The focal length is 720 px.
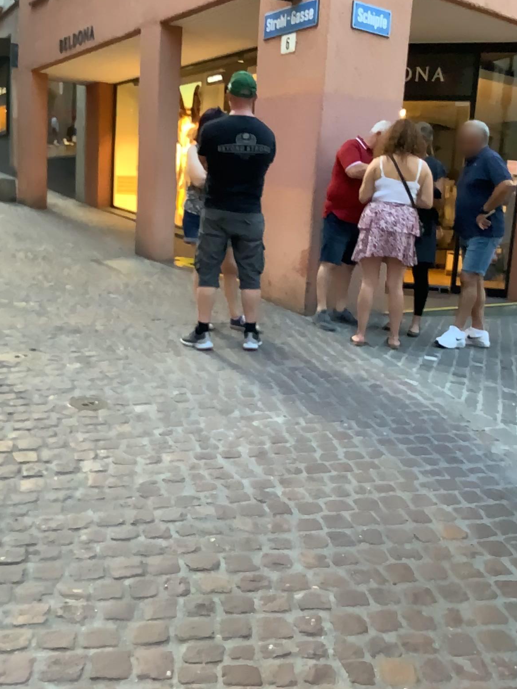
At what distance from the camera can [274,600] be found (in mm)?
2093

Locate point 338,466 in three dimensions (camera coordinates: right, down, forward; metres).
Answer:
(0.33, 0.51, 3.03)

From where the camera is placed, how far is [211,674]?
1780 mm

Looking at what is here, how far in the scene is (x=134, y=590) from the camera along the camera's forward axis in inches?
82.3

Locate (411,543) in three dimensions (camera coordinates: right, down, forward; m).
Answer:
(0.51, 0.66, 2.44)

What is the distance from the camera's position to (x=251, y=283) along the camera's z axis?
4.75 metres

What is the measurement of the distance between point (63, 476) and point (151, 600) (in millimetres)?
867

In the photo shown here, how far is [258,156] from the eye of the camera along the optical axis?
445 cm

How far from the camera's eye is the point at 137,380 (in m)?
4.01

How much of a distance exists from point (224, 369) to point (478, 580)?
231cm

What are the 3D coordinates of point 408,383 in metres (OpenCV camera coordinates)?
(0.88, 0.23, 4.24)

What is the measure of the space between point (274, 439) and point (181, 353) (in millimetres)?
1473

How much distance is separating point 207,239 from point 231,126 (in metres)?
0.73

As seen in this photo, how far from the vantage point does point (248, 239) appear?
4.68 metres

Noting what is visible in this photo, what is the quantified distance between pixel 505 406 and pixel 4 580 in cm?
284

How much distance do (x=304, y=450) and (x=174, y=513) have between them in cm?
82

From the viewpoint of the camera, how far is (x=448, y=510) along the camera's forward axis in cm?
269

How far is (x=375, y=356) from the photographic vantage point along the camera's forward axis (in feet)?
15.7
